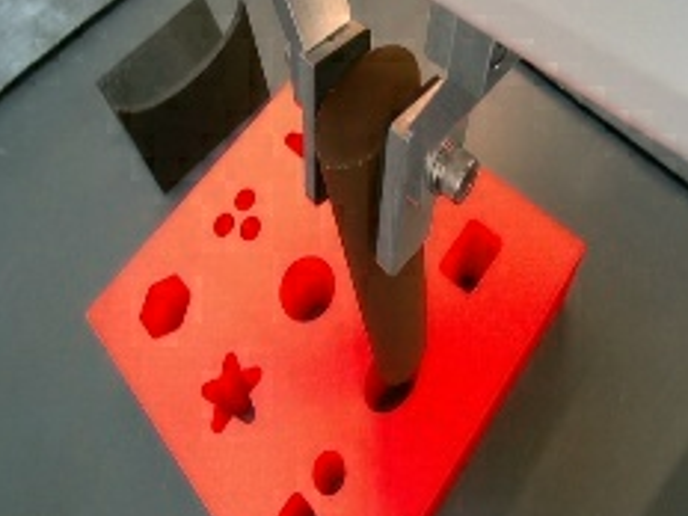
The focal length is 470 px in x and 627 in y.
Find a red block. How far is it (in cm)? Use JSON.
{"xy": [321, 499], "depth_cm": 24.1}
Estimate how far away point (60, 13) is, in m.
0.50
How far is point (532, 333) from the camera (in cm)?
25.5
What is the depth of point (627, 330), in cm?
29.4
